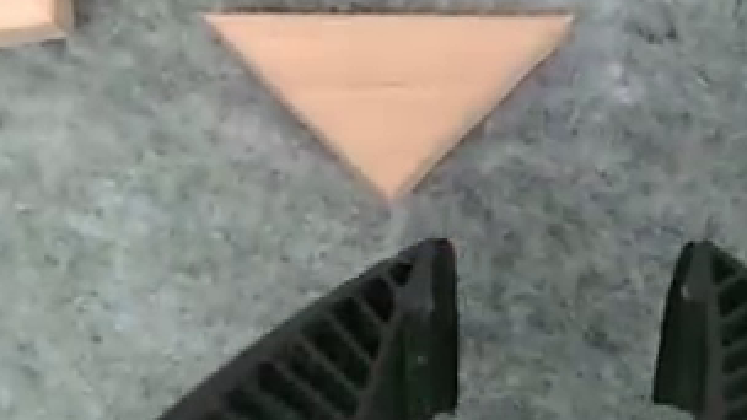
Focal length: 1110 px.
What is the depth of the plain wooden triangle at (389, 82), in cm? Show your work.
Real span ≈ 2.5 cm
Endpoints: (389, 13), (389, 197)
Apparent span = 197 - 13 = 184 px
Depth = focal length * real span / apparent span = 1110 * 2.5 / 184 = 15.1 cm
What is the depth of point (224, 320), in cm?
14.6
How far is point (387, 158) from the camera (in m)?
0.145
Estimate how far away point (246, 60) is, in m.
0.150
